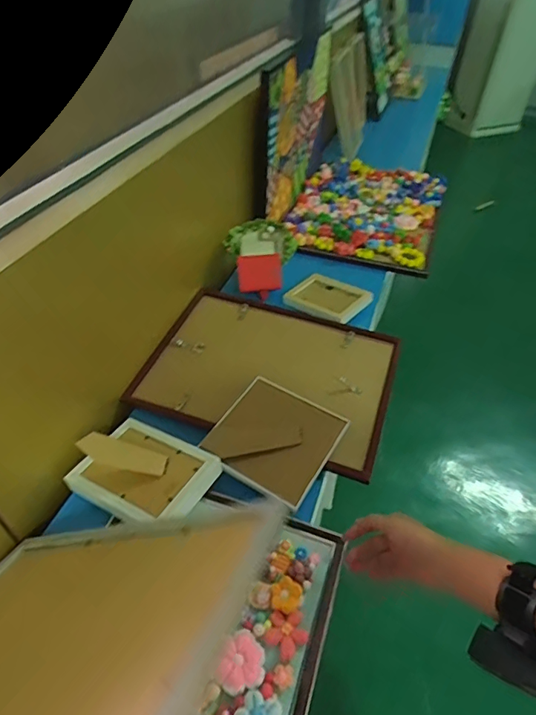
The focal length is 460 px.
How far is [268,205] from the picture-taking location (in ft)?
3.618

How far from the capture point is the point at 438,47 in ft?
6.404

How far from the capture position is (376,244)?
109.0 cm

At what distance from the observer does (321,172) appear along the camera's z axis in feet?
4.428

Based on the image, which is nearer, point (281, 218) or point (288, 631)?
point (288, 631)

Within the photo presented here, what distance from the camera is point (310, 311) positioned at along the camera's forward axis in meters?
0.931

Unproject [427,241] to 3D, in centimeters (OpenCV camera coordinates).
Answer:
(38.2, -27.8, 110.6)

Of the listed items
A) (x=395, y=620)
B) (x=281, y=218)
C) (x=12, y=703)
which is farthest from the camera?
(x=395, y=620)

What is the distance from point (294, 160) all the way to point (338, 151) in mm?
328

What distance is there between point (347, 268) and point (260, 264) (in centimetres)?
23.9

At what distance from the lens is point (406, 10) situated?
80.21 inches

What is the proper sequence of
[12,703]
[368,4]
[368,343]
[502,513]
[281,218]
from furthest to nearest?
[368,4], [502,513], [281,218], [368,343], [12,703]

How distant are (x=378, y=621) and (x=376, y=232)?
3.576 feet

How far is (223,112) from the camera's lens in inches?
36.62

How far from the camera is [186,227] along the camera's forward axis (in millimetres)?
1069

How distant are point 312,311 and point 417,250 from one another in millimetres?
337

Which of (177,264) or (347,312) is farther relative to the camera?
(177,264)

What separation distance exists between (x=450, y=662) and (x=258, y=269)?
118.6cm

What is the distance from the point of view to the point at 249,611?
0.550m

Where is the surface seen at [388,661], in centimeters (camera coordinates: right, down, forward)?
(34.1, 85.7, 130.9)

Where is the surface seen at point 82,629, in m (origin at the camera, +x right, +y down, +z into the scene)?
(-0.233, 0.340, 0.579)

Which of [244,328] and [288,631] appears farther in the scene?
[244,328]

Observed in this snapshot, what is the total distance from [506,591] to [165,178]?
0.936 m
